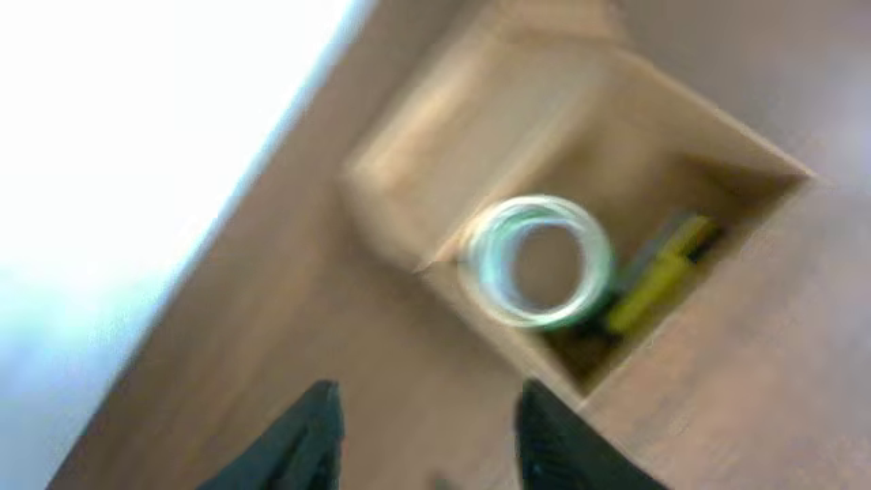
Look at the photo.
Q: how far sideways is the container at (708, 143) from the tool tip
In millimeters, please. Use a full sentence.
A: The lateral shift required before the jaws line up with the container at (708, 143) is 200 mm to the right.
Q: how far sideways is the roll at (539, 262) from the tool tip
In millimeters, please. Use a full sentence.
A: The lateral shift required before the jaws line up with the roll at (539, 262) is 93 mm to the right.
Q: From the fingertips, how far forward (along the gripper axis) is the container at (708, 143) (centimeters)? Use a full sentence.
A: The container at (708, 143) lies ahead of the gripper tips, along the gripper axis, by 25.2 cm.
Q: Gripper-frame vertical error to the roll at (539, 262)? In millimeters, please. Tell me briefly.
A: The gripper should go 116 mm down.
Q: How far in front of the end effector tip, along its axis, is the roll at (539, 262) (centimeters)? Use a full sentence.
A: Only counting the approach direction, the roll at (539, 262) is forward of the fingertip plane by 28.2 cm.
